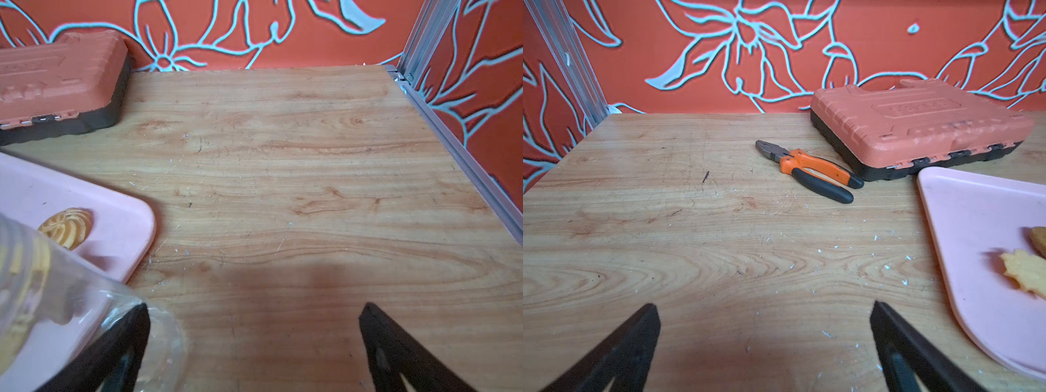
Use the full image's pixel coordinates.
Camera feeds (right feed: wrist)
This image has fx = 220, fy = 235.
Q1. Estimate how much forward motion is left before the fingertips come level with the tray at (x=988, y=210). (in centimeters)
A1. 15.8 cm

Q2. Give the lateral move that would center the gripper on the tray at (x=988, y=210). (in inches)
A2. 10.5 in right

